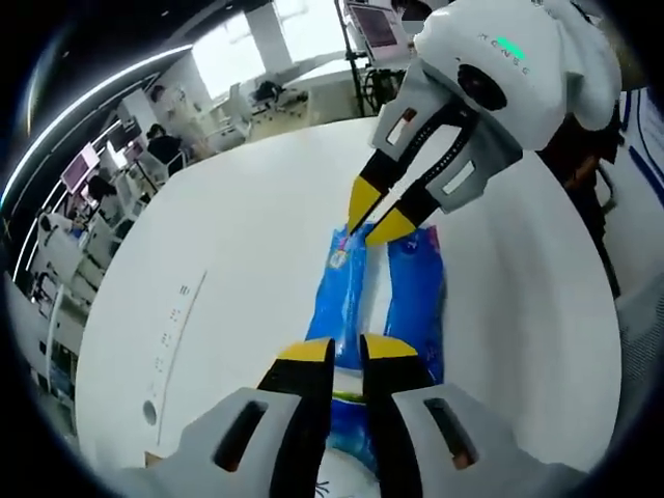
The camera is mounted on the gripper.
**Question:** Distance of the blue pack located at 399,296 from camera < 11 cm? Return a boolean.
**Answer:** False

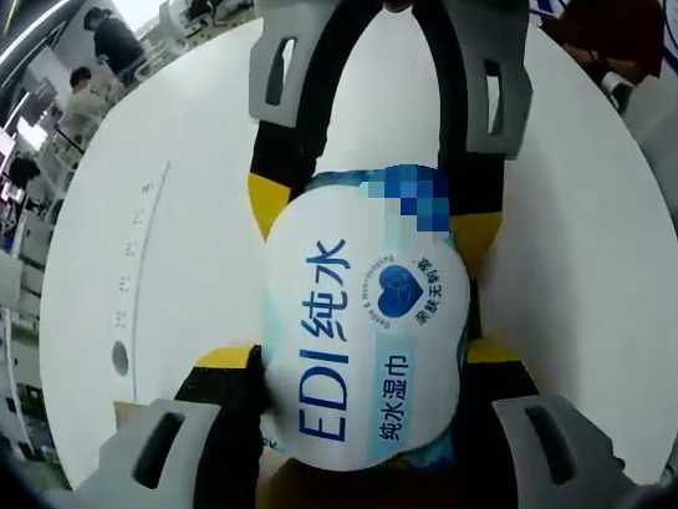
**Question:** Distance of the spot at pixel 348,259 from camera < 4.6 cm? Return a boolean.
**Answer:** False

